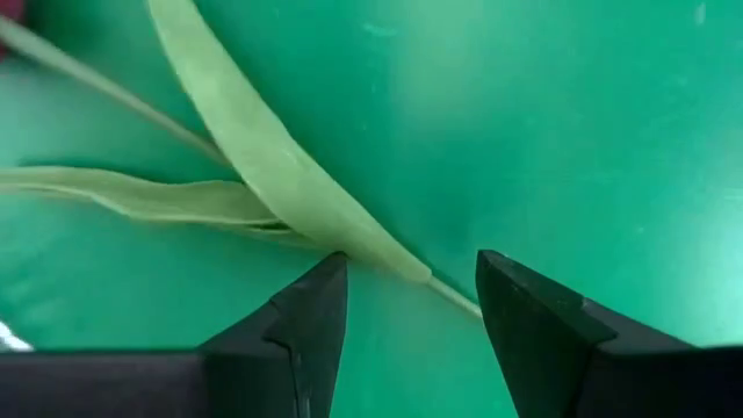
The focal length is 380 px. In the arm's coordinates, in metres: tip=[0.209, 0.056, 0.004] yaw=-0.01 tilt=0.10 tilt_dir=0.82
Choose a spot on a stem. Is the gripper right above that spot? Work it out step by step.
Stem: at (455, 297)
Spot straight below the gripper: (400, 257)
Offset right in the image: about 0.021 m
Offset up in the image: about -0.018 m
Image right, in the arm's axes = (cos(yaw), sin(yaw)) = (cos(-0.01), sin(-0.01)) = (1.000, -0.010)
Image up, in the arm's axes = (-sin(yaw), cos(yaw)) = (0.010, 1.000)
Move = offset right * image right + offset up * image up = 0.021 * (1.000, -0.010) + (-0.018) * (0.010, 1.000) = (0.021, -0.018) m
New position = tip + move = (0.209, 0.056) + (0.021, -0.018) = (0.230, 0.038) m
Distance to move = sqrt(0.021^2 + (-0.018)^2) = 0.028 m
Lined up (within 0.02 m)? 0.028 >= 0.02, so no
